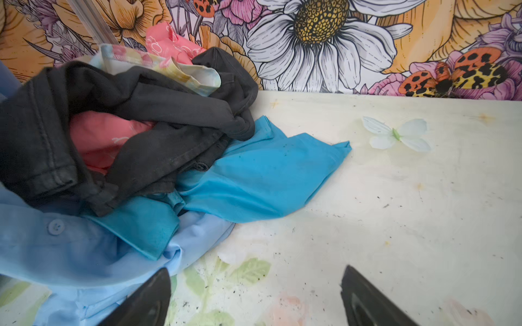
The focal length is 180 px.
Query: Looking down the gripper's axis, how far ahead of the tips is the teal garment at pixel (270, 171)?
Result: about 19.0 centimeters
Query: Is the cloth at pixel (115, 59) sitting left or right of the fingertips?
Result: left
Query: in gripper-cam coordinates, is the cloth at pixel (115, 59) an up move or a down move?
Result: up
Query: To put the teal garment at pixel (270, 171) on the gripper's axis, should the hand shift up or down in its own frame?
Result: down
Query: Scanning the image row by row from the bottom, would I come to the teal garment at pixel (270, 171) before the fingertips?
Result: no
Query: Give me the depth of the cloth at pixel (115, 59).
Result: about 24.7 centimeters
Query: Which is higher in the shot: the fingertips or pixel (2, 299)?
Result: the fingertips
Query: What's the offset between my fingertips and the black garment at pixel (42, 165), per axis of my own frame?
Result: 19.4 centimeters left, then 1.8 centimeters up, then 9.3 centimeters forward
